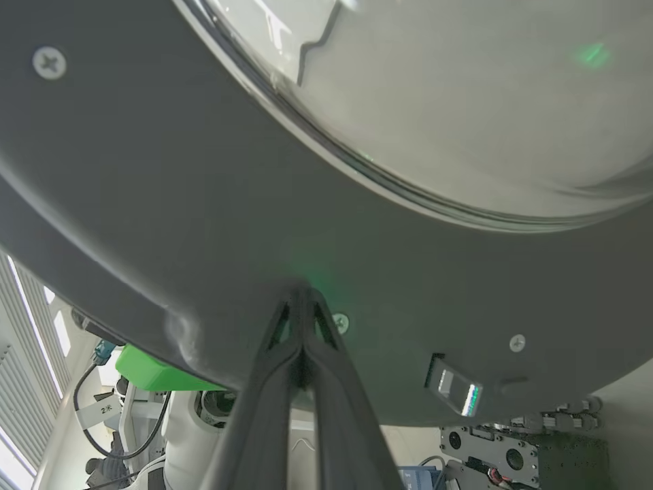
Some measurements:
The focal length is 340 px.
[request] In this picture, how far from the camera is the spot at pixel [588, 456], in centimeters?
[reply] 40.8 cm
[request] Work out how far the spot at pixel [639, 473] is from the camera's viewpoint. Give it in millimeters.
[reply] 392 mm
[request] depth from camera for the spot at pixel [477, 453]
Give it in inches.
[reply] 17.5 in
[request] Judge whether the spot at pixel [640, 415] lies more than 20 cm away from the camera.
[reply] Yes
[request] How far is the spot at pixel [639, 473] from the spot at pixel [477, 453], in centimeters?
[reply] 17.9 cm
